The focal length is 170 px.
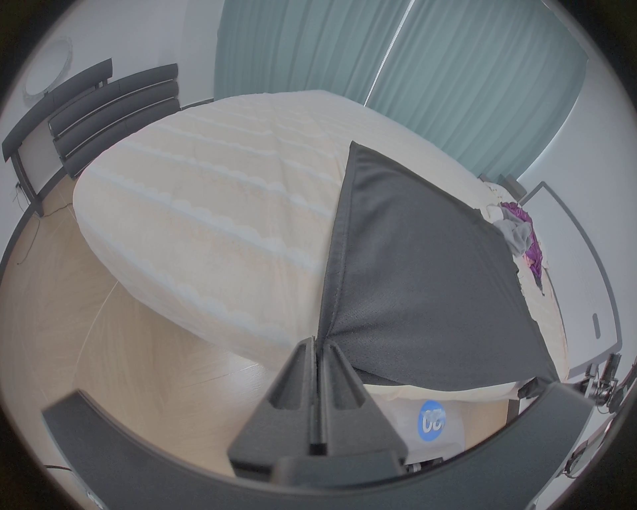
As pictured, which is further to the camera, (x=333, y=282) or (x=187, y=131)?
(x=187, y=131)

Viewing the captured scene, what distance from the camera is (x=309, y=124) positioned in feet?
1.20

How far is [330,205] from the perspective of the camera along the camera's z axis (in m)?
0.22

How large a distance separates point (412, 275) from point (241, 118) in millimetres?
461

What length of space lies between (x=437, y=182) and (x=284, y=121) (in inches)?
18.18

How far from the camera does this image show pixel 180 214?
149 mm

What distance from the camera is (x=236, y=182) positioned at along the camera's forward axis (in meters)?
0.19

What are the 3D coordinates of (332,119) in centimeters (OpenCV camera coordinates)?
(4.6, -43.1, 46.0)

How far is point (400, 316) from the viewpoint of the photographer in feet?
0.49

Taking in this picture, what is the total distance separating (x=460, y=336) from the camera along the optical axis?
15.9cm

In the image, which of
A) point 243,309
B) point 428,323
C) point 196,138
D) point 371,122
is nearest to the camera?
point 243,309

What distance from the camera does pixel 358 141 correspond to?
392 millimetres

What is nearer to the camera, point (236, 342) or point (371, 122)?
point (236, 342)

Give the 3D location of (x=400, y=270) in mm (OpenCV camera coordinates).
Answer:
(92, 17, 180)

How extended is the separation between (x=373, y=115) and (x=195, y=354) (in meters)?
1.32

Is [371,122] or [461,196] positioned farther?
[371,122]

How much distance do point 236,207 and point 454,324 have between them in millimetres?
288

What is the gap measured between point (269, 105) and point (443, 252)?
0.59 m

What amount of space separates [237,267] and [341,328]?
10.1cm

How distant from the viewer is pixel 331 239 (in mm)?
181

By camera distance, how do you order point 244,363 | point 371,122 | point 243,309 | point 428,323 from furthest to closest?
1. point 371,122
2. point 244,363
3. point 428,323
4. point 243,309

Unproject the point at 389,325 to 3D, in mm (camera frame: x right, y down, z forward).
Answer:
(65, 64, 142)

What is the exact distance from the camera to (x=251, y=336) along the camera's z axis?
5.23 inches
